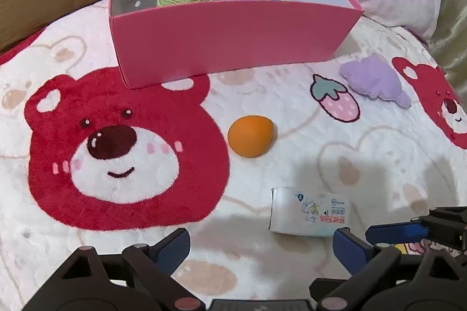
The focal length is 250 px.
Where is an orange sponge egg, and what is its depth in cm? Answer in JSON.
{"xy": [251, 136], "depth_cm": 23.2}
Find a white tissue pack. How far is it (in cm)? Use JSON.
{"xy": [310, 214], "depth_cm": 22.7}
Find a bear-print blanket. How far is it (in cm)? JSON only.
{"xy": [122, 154], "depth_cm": 22.0}
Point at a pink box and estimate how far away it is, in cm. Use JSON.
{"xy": [223, 34], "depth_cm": 22.3}
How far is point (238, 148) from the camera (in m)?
0.237
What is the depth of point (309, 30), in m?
0.257
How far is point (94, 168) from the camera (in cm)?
20.7
